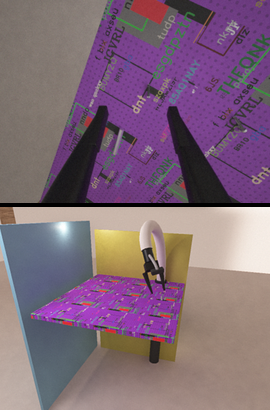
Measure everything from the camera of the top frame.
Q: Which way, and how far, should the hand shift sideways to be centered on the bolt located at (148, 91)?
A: right: 0.018 meters
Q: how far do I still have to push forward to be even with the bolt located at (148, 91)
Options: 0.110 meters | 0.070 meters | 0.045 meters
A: 0.070 meters
